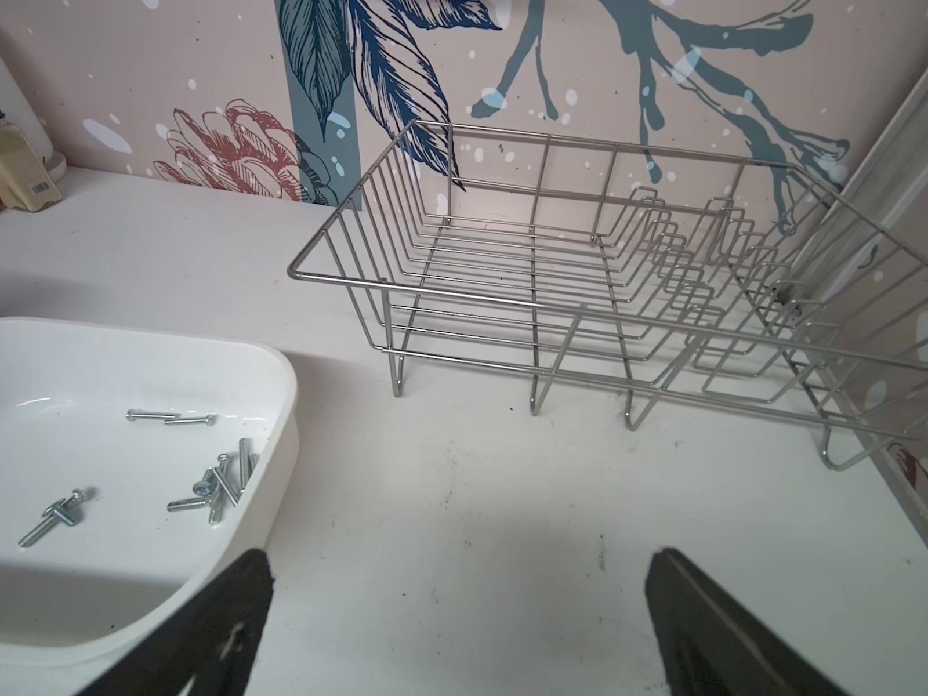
Question: Determine if the end effector, advanced 0.1 meters along its pointing direction, would still be short of the screw @ (206,419).
Answer: Yes

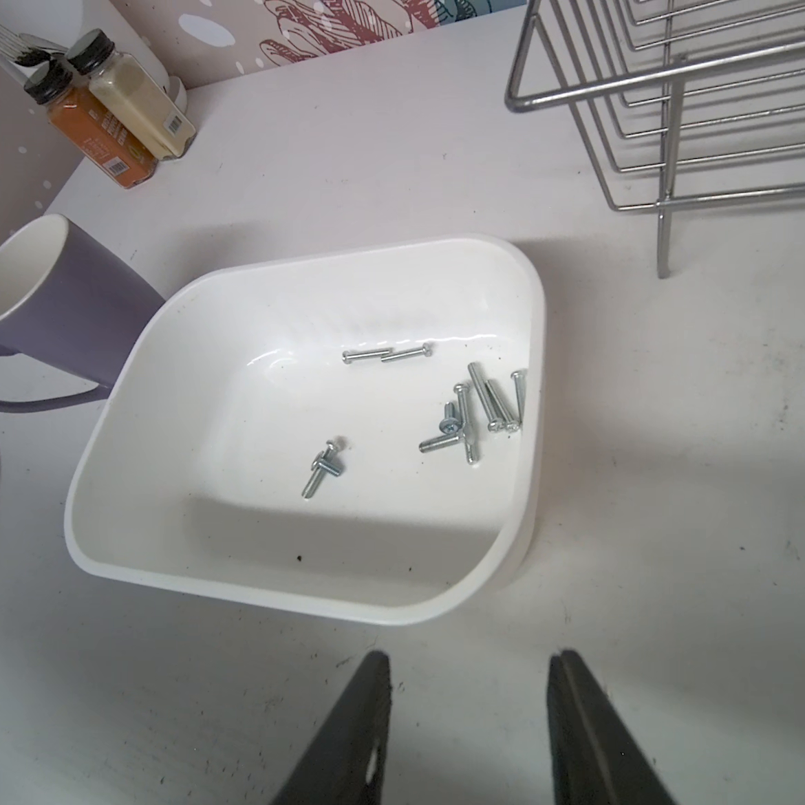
Question: Determine if the end effector, advanced 0.089 meters along its pointing direction, would still be short of the screw @ (351,356).
Answer: Yes

